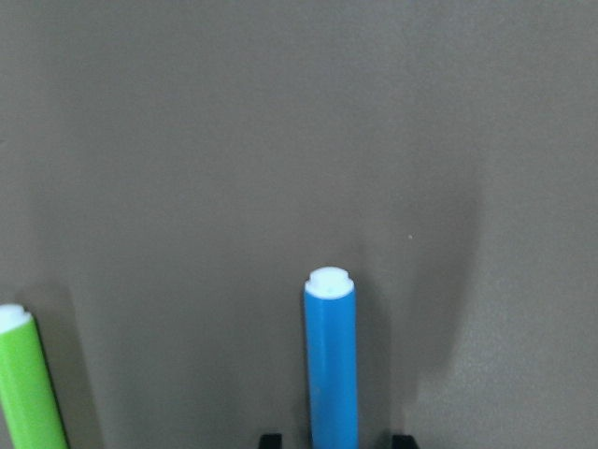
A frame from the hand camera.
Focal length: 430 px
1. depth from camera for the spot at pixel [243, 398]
Maybe 6.2 inches.
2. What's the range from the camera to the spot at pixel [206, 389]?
About 6.2 inches from the camera.
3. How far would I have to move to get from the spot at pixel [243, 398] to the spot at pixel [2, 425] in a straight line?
Just about 3.8 inches.
